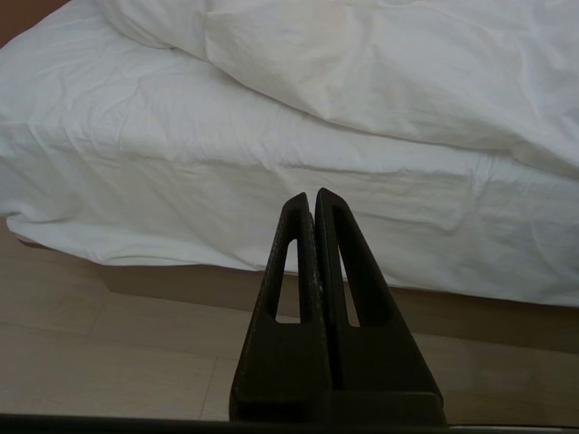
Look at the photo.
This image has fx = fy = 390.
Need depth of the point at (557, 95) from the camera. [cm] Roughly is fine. The camera is 49 cm from the point at (557, 95).
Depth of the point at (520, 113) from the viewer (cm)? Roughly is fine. Somewhere near 48 cm.
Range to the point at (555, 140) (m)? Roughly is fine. It's 0.47 m away.
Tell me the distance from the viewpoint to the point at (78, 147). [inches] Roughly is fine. That's 24 in.
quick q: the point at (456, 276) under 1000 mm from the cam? yes
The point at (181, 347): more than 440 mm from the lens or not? yes
